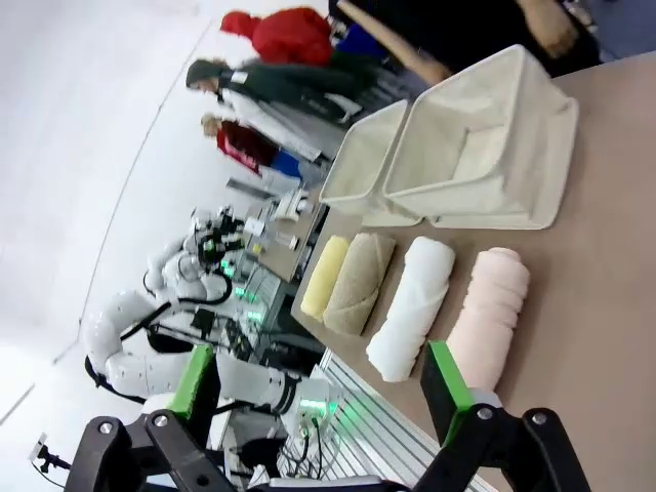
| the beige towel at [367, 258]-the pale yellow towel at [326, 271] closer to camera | the beige towel |
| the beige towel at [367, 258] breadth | 8.5 cm |
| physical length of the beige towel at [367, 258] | 20.9 cm |
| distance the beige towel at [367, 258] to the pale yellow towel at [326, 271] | 19.4 cm |
